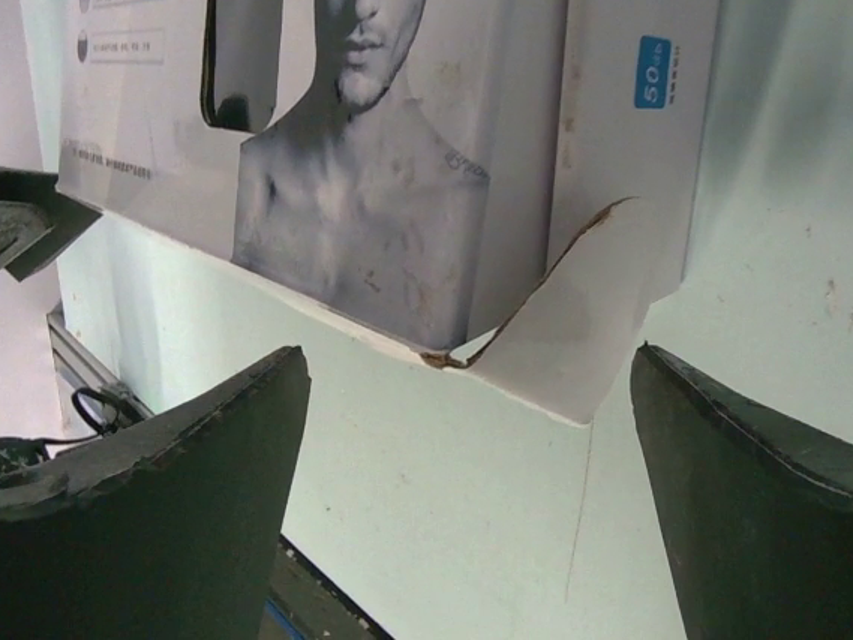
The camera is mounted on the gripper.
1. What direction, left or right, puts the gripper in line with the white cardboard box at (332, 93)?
Left.
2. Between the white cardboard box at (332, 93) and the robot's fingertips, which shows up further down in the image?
The robot's fingertips.
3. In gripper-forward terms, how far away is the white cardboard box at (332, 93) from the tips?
0.045 m.
